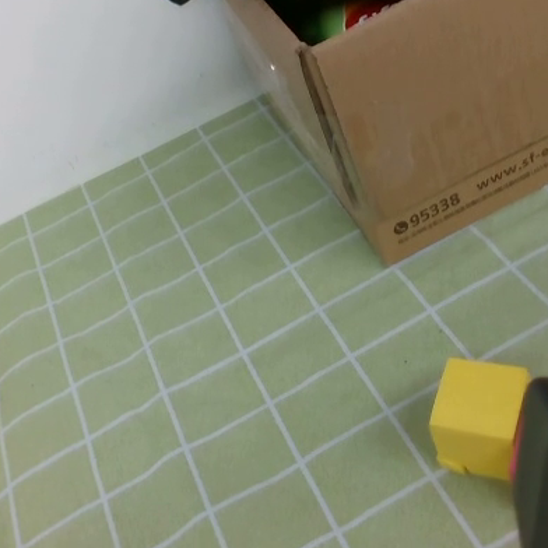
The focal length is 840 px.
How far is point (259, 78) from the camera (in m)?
0.579
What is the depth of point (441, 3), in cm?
37.0
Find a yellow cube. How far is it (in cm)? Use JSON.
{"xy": [477, 406], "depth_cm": 35.8}
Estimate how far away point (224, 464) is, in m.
0.423
